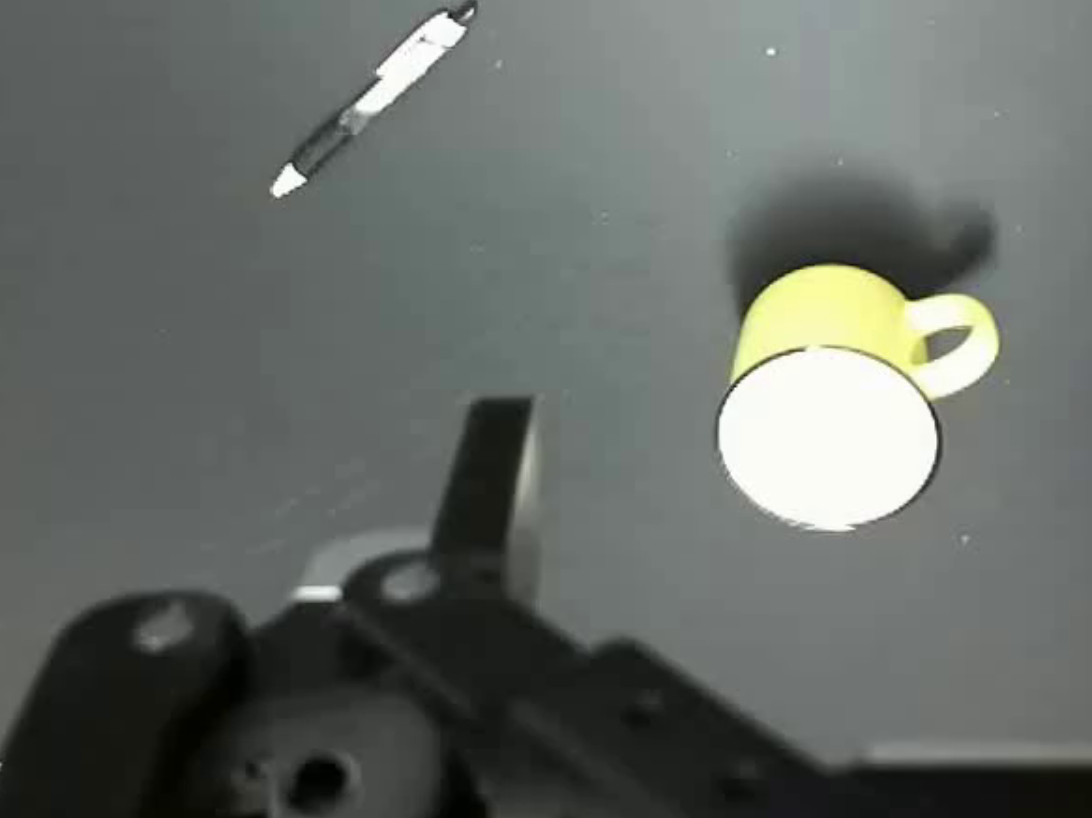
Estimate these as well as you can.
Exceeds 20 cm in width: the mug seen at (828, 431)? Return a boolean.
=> False
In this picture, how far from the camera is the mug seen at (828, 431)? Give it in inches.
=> About 22.7 in.
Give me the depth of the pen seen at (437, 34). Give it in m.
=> Estimated at 0.607 m.
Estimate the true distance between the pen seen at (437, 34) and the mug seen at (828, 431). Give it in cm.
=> Roughly 24.4 cm.
